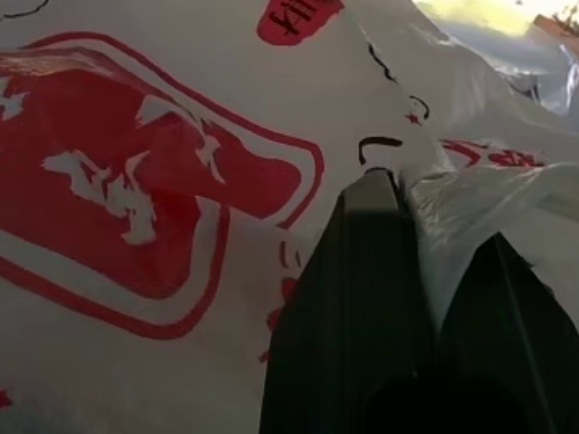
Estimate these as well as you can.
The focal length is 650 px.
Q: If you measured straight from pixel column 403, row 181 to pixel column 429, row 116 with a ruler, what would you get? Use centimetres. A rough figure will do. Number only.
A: 7
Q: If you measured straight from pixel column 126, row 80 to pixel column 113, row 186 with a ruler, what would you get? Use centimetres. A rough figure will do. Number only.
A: 3
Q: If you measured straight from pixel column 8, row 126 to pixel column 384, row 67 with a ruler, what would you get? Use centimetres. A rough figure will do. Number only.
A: 8
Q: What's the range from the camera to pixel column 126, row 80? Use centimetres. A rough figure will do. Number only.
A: 13
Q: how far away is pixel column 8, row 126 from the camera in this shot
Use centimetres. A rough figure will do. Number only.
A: 11
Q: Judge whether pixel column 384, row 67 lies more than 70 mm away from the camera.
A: yes
